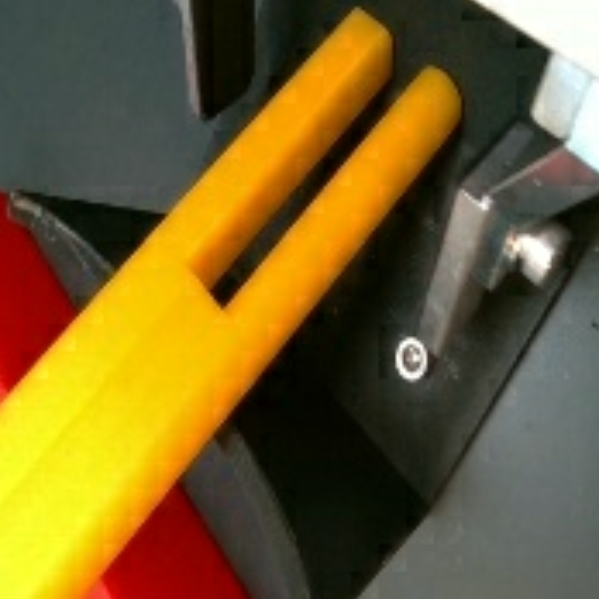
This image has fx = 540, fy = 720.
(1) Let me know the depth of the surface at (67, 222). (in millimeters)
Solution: Maybe 154 millimeters.
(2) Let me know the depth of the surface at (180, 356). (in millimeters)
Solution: Maybe 124 millimeters.
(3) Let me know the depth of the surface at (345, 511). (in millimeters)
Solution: Maybe 134 millimeters.
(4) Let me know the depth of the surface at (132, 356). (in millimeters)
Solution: Maybe 126 millimeters.
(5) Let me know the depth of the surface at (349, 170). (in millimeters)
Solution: Maybe 138 millimeters.
